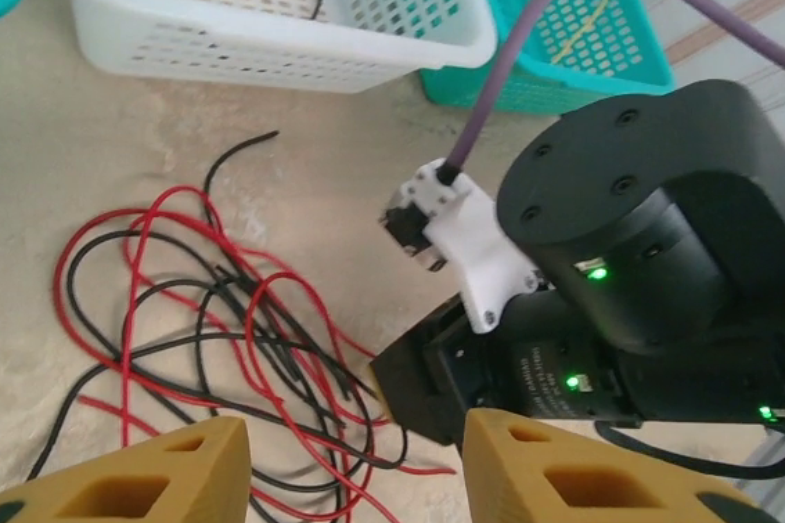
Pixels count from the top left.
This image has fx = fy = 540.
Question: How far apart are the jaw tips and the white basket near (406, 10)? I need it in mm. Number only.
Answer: 350

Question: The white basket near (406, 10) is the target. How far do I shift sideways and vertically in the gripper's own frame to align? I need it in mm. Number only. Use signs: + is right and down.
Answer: [38, -50]

